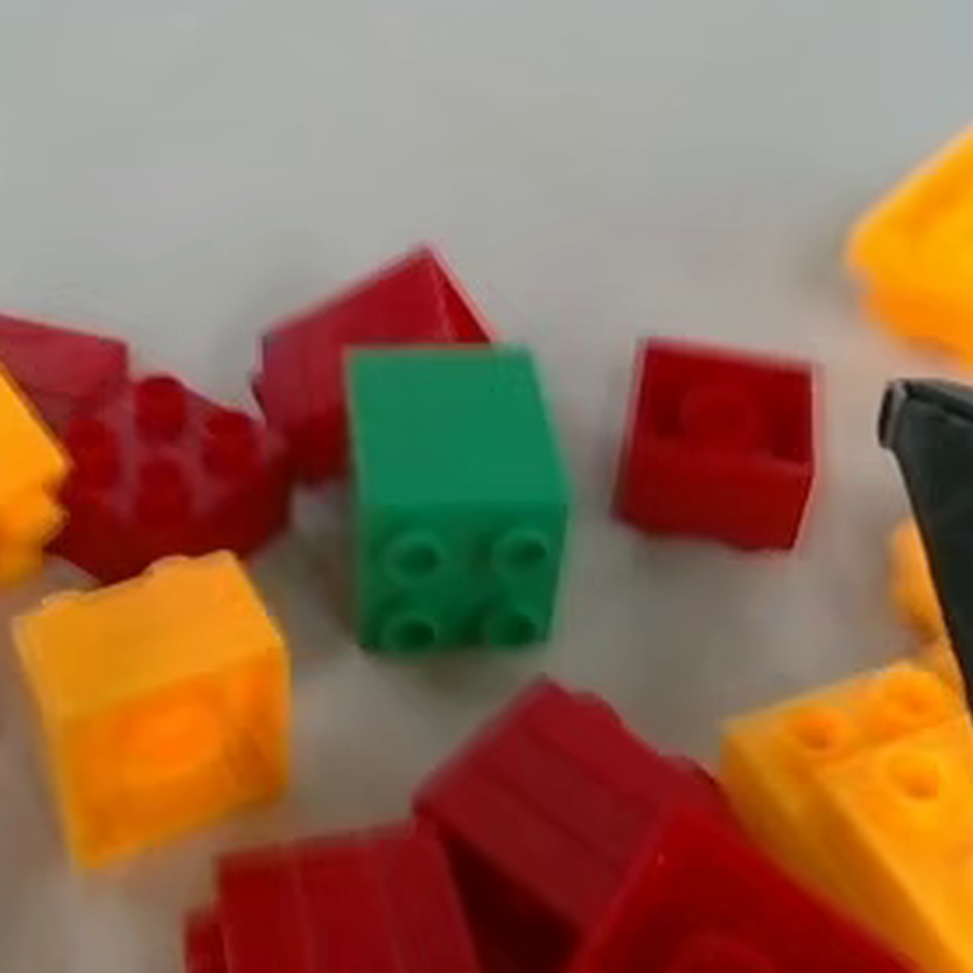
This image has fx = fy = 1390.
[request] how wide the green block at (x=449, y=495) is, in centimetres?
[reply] 3.2 cm
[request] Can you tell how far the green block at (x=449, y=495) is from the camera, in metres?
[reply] 0.204 m
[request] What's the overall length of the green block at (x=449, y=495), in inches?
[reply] 1.9 in
